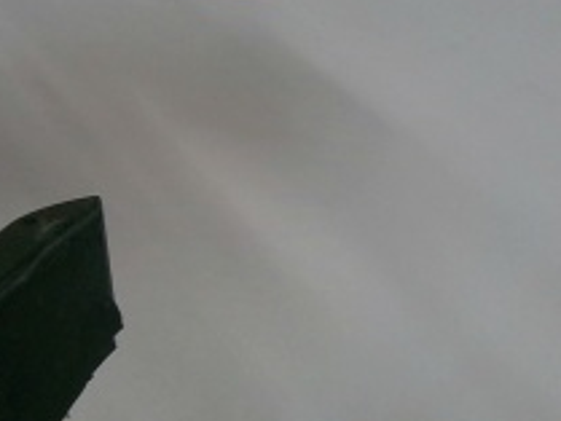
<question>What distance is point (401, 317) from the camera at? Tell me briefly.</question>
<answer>Depth: 23.8 cm.</answer>
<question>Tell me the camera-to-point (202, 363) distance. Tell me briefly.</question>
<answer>Maybe 22.4 cm.</answer>
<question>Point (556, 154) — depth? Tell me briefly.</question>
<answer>Roughly 30.6 cm.</answer>
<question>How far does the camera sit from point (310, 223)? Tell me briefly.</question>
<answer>I'd estimate 26.8 cm.</answer>
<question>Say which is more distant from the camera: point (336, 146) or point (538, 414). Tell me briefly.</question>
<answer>I think point (336, 146).</answer>
